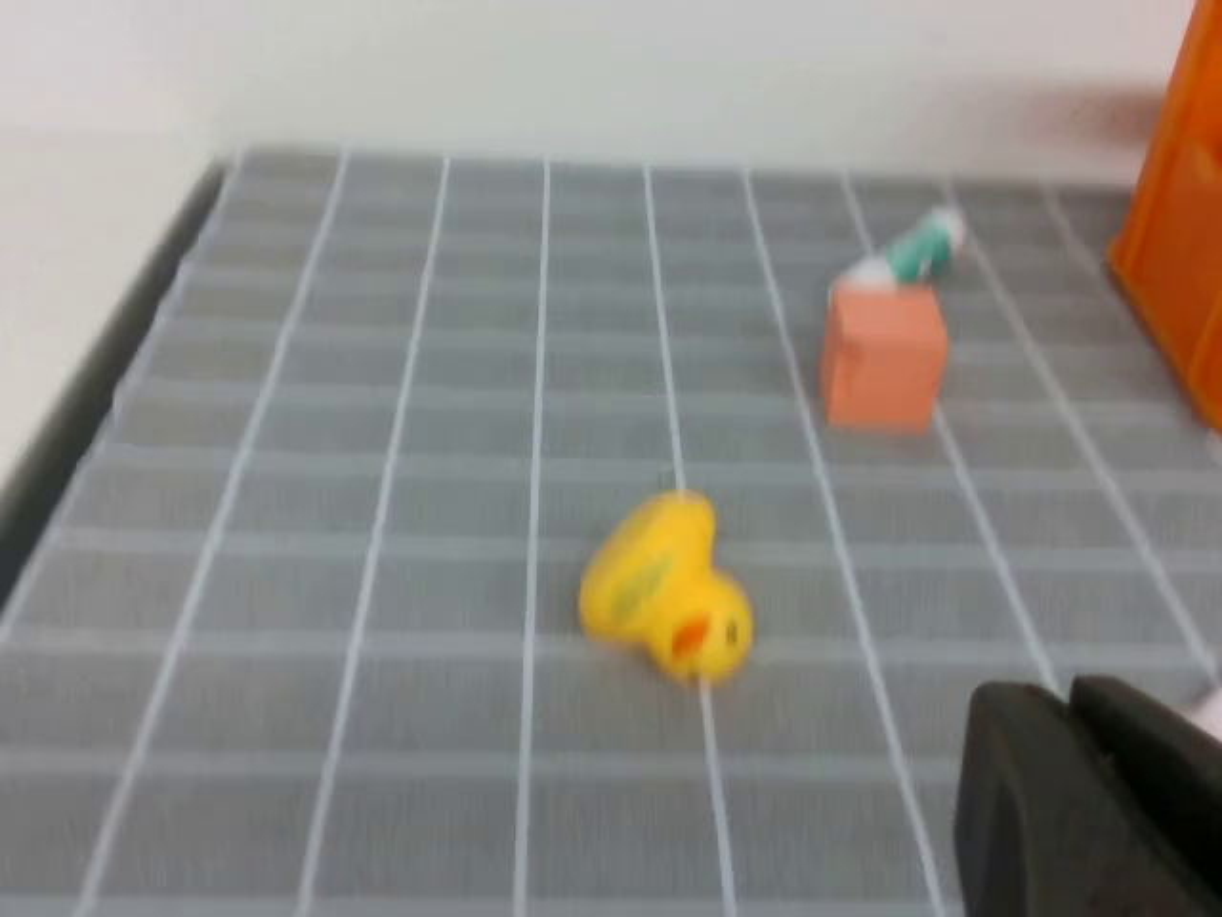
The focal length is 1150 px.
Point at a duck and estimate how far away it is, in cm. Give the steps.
Location: (667, 587)
Endpoints: (628, 517), (691, 679)
Size in the image = √((691 - 628)² + (679 - 517)²) = 174 px
Actual size ≈ 4.8 cm
Distance = focal length · actual size / size in the image = 1150 · 4.8 / 174 = 31.7 cm
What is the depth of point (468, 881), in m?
0.275
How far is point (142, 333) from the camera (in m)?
0.475
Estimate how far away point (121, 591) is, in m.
0.344
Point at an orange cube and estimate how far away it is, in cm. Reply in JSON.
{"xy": [883, 356], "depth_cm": 40.0}
